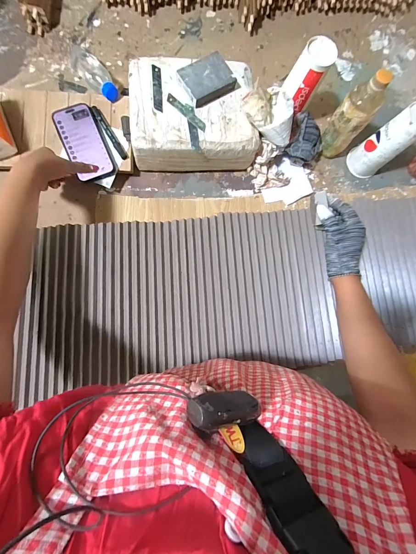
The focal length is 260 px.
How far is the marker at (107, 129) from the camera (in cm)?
55.6
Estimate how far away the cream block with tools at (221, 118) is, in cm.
57.1
